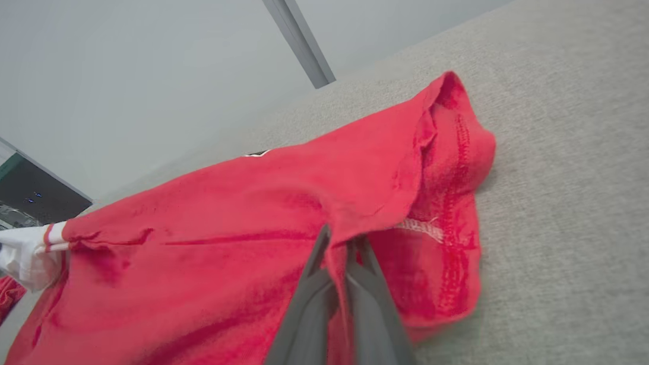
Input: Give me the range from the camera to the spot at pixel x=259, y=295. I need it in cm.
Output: 14.8 cm
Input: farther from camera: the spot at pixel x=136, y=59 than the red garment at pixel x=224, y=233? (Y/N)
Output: Y
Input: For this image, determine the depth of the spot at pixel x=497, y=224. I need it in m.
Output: 0.130 m
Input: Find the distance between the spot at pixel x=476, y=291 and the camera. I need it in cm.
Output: 11.3 cm
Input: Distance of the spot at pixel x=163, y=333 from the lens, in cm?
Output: 15.4 cm
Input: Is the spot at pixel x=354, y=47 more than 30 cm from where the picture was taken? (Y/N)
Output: Y
